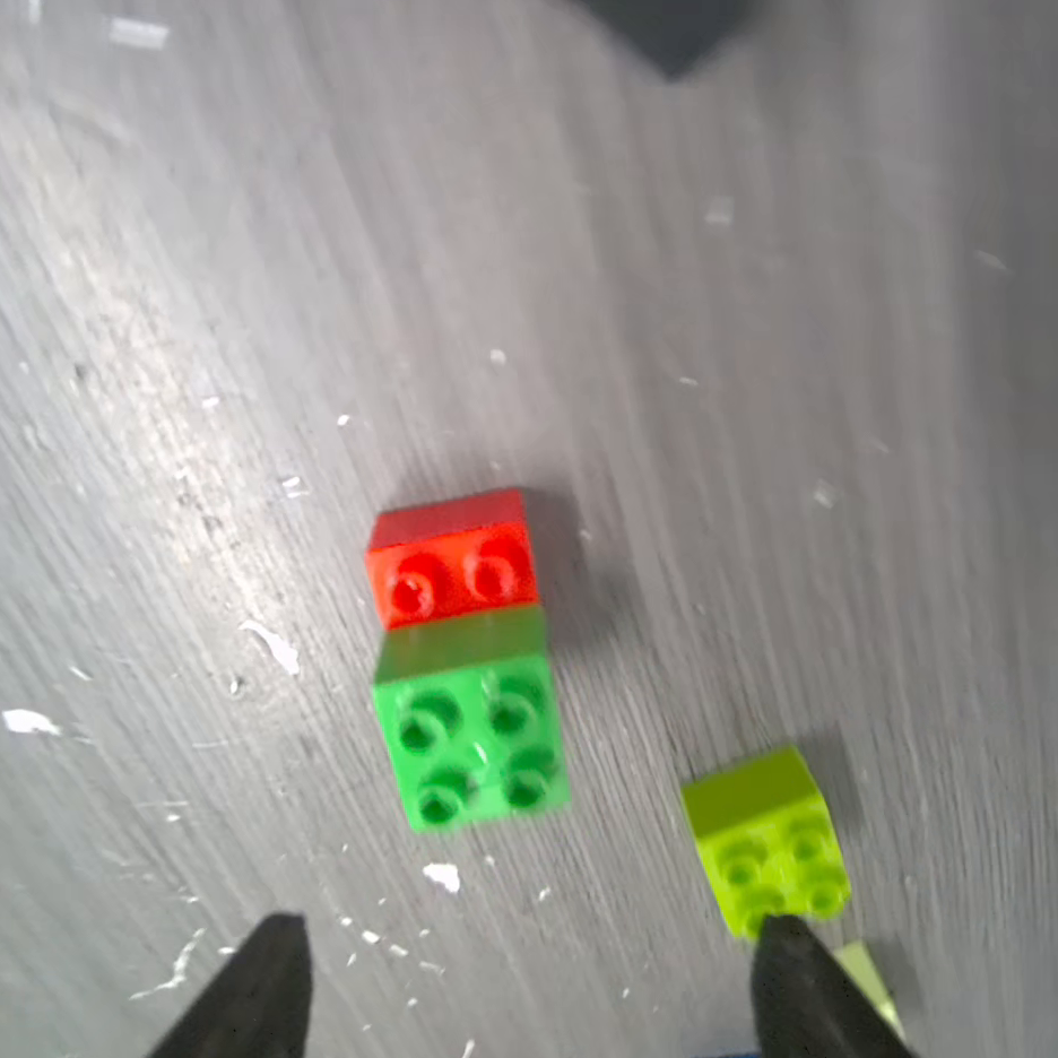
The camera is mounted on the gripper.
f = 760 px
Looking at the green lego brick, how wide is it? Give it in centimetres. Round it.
3 centimeters
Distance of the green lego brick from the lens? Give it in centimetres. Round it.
14 centimeters
